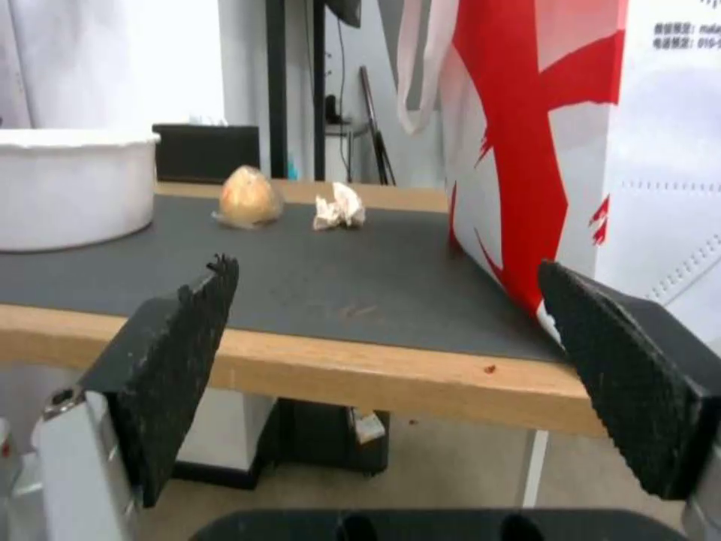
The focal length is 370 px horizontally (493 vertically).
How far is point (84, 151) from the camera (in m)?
0.392
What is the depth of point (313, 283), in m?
0.359
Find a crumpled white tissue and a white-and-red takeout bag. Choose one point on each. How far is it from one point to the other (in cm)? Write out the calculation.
Crumpled white tissue: pixel (339, 207), depth ≈ 53.2 cm
White-and-red takeout bag: pixel (571, 135), depth ≈ 22.4 cm
Difference in the image plane ≈ 16.2 cm
Depth difference = 53.2 - 22.4 = 30.8 cm
Straight-line distance = √(difference in the image plane² + depth difference²) = √(16.2² + 30.8²) = 34.8 cm
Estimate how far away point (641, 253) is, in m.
0.220
